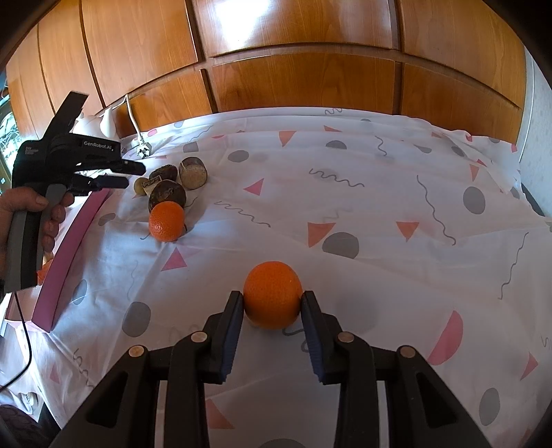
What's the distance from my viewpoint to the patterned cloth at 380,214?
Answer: The depth is 18.1 cm.
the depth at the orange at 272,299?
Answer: Close to 10.9 cm.
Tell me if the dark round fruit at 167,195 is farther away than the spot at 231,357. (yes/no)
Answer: yes
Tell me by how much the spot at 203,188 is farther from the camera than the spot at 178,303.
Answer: 10.1 cm more distance.
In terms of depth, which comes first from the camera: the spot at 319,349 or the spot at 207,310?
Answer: The spot at 319,349 is nearer.
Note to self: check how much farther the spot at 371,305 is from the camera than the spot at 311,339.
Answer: By about 3.8 cm.
